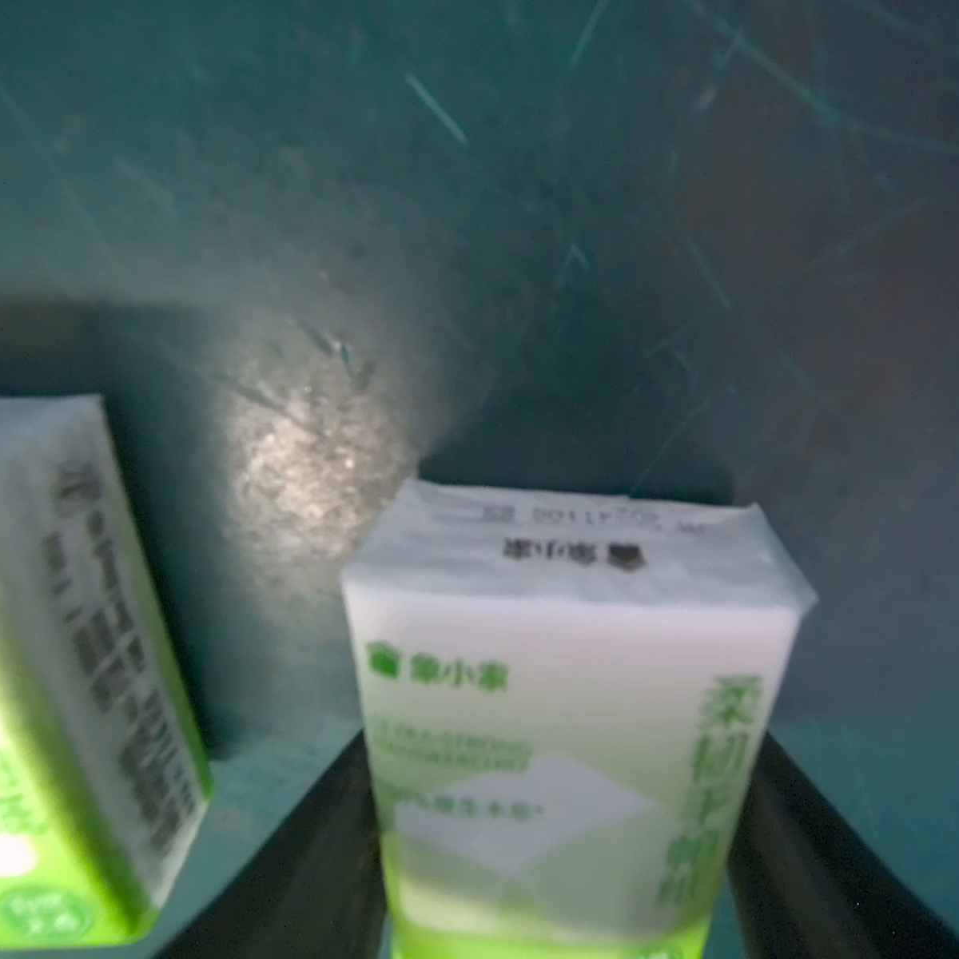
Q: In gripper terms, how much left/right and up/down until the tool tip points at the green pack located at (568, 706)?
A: 0.2 centimetres to the left and 3.5 centimetres up
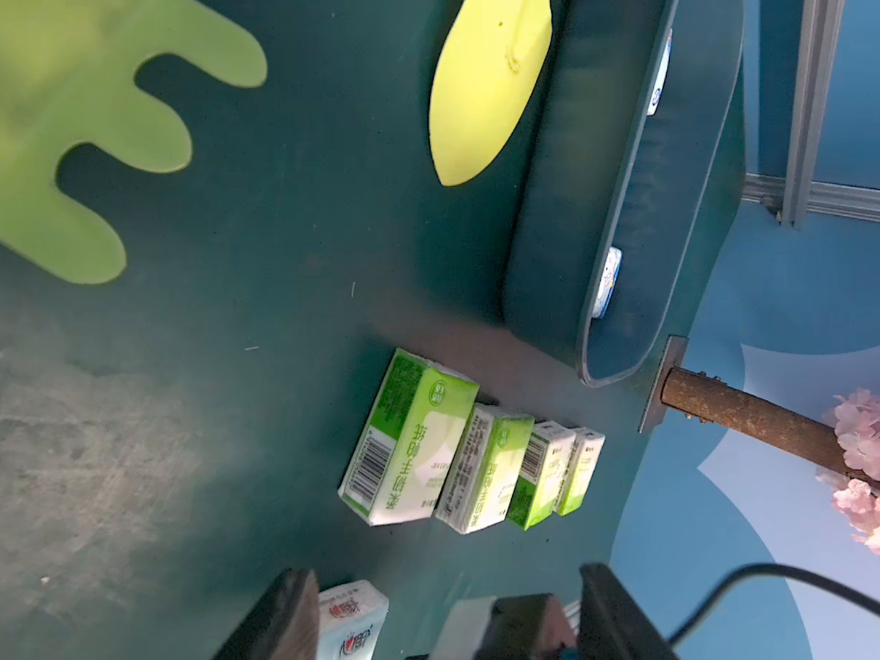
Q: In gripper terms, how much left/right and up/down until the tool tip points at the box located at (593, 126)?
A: 7.5 centimetres to the right and 4.4 centimetres up
